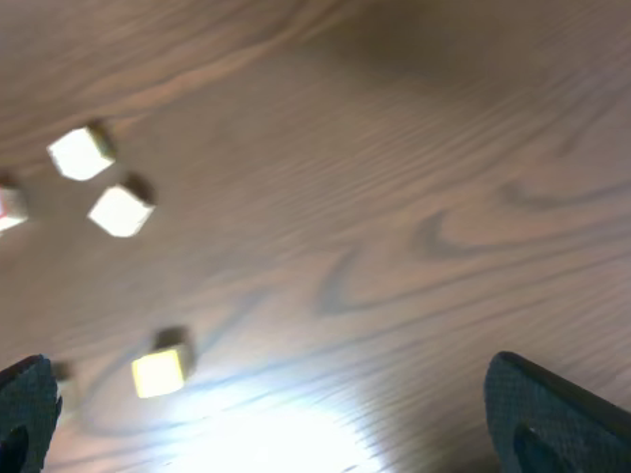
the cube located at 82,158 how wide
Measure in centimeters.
4.5 cm
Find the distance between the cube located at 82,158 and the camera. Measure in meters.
0.364 m
